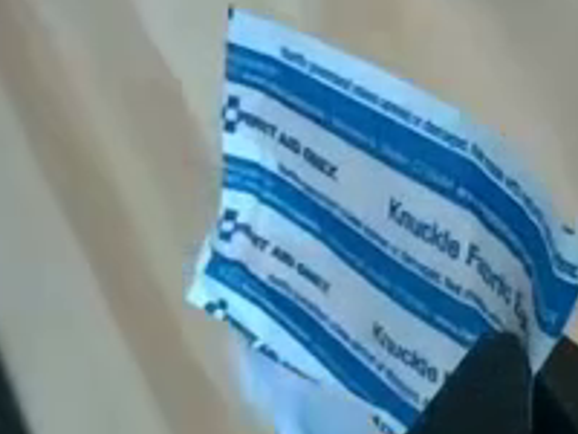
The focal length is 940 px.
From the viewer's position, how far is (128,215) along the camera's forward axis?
13.68 inches

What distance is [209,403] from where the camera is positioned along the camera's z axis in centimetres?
32.0

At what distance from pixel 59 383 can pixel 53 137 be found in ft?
0.30

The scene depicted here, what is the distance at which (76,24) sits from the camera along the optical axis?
0.37 metres

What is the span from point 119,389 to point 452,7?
182 mm

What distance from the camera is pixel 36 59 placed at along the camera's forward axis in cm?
38.5

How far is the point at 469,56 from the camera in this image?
0.26m

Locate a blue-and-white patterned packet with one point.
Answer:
[374,258]

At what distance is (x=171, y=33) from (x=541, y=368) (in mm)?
261

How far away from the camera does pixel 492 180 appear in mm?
119

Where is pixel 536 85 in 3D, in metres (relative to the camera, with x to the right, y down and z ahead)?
(0.065, -0.035, 0.241)

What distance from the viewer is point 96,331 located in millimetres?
357

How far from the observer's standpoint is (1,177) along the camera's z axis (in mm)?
397

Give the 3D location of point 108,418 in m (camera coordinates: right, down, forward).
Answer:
(-0.063, 0.072, 0.353)

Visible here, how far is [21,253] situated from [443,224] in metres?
0.29
